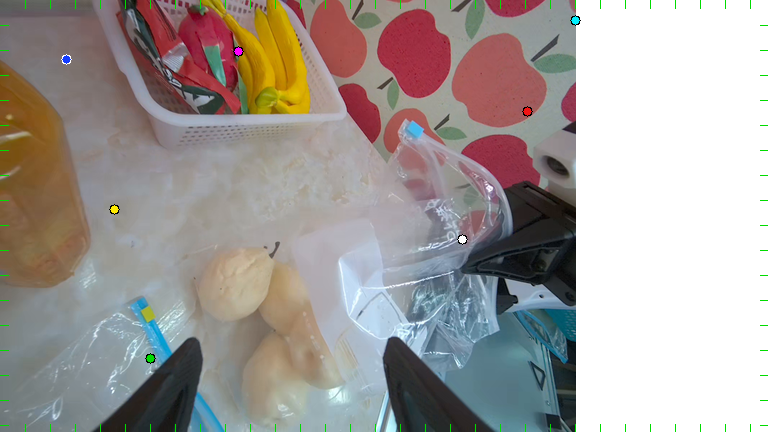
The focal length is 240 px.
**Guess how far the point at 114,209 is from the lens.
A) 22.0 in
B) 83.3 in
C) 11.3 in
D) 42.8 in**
C

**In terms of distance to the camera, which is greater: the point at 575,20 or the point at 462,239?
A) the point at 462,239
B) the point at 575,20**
B

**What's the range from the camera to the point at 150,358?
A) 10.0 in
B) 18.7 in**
A

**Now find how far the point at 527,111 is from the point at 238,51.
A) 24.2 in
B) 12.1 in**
A

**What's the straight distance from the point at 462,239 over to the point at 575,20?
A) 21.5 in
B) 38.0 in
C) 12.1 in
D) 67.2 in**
A

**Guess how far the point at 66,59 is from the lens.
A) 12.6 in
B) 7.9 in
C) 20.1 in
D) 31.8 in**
A

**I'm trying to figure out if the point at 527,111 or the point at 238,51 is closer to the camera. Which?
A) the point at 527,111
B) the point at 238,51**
B

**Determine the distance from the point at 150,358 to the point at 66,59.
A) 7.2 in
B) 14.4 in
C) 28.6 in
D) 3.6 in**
B

